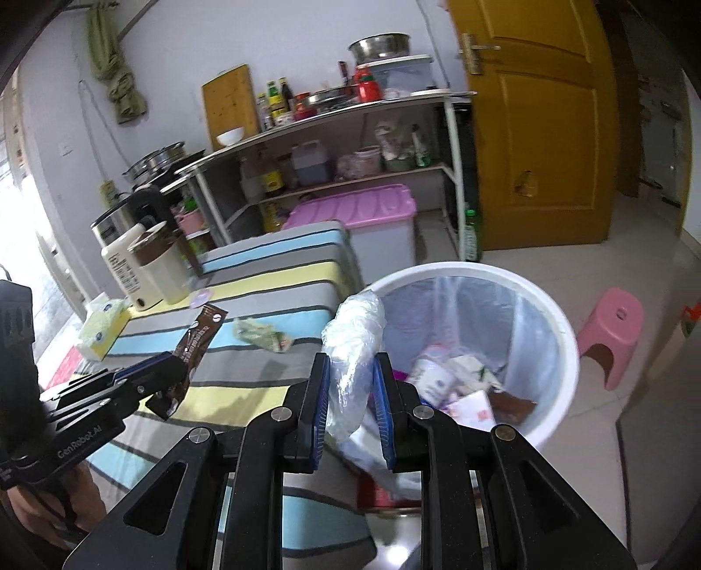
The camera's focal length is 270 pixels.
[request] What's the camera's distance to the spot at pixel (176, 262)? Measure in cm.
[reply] 40.6 cm.
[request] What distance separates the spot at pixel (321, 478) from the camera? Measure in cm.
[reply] 18.2 cm.
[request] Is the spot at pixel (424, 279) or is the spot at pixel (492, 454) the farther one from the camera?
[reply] The spot at pixel (424, 279).
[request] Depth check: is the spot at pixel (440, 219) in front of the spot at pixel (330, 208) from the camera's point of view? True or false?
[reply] False.
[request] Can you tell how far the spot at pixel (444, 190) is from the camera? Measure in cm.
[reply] 124.8 cm.
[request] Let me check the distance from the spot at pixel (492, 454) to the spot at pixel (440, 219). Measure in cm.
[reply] 150.6 cm.
